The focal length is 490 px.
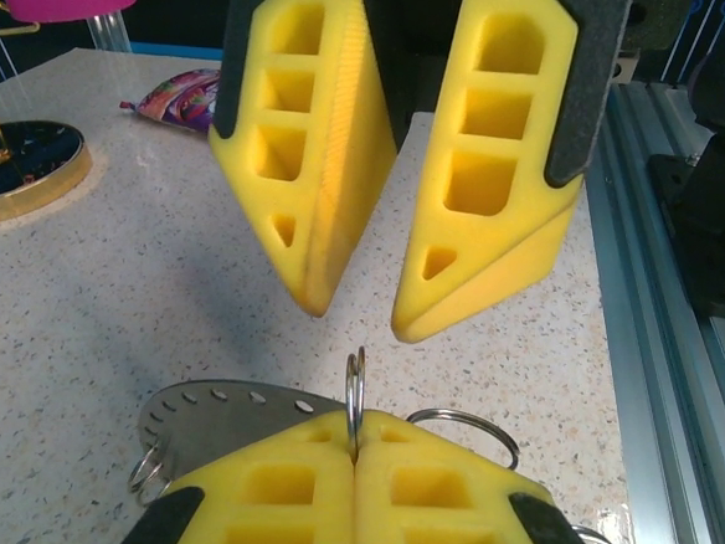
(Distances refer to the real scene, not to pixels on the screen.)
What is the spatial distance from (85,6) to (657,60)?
23.90 inches

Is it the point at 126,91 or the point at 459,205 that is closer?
the point at 459,205

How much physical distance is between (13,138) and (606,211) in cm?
53.7

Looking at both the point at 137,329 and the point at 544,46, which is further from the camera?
the point at 137,329

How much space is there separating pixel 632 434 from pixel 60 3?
425 mm

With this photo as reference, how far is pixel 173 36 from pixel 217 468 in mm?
816

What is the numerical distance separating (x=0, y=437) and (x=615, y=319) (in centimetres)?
35.8

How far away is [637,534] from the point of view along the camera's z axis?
21.5cm

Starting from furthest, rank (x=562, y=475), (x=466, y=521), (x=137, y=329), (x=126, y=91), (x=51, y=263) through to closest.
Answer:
1. (x=126, y=91)
2. (x=51, y=263)
3. (x=137, y=329)
4. (x=562, y=475)
5. (x=466, y=521)

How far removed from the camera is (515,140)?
79mm

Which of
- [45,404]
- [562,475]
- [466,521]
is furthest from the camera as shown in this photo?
[45,404]

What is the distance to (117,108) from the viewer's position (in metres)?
0.539

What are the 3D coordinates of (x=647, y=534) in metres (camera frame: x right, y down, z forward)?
(0.125, 0.115, 0.215)

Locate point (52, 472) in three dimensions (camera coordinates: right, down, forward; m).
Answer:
(-0.149, 0.097, 0.228)

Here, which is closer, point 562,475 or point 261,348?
point 562,475

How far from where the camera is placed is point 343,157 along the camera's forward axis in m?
0.095

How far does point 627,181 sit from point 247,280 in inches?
13.45

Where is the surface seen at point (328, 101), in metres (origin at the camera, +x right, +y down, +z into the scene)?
(-0.006, -0.031, 0.088)

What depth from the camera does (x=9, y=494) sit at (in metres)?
0.221

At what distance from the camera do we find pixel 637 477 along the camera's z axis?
234 millimetres

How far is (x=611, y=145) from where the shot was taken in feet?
1.580

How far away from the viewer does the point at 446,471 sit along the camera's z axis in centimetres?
7.2

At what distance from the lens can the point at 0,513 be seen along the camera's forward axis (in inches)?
8.45
